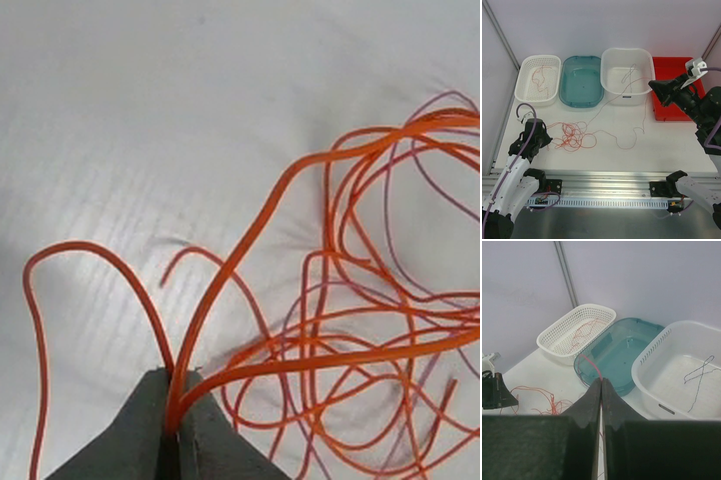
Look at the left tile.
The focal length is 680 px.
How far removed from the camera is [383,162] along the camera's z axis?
25.9cm

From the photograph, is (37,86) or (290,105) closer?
(37,86)

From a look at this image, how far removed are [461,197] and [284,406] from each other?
10.6 centimetres

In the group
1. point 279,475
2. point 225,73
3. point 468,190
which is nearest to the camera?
point 279,475

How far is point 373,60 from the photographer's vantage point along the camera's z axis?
0.25 metres

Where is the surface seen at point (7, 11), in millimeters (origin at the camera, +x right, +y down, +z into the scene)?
(-70, -68, 206)

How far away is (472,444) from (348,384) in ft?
0.22

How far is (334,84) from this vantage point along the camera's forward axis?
24.9 cm

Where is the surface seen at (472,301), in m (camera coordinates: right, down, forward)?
(0.092, 0.025, 0.280)

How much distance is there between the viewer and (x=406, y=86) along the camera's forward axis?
0.851ft

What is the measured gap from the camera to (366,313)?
26.2 cm

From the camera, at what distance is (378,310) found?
0.26m

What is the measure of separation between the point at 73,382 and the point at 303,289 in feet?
0.29

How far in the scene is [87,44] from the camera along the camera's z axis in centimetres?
21.5

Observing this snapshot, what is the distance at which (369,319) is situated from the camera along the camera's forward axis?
0.26 metres

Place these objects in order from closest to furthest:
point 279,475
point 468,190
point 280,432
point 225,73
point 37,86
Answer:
point 279,475, point 37,86, point 225,73, point 280,432, point 468,190

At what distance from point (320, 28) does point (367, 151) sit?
0.151ft

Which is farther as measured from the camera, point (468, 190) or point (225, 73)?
point (468, 190)

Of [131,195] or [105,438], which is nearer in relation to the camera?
[105,438]

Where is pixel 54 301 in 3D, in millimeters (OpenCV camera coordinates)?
(-60, 20, 218)

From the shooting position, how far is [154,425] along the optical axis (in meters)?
0.10

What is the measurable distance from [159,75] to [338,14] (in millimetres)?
68

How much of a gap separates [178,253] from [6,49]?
0.274 feet
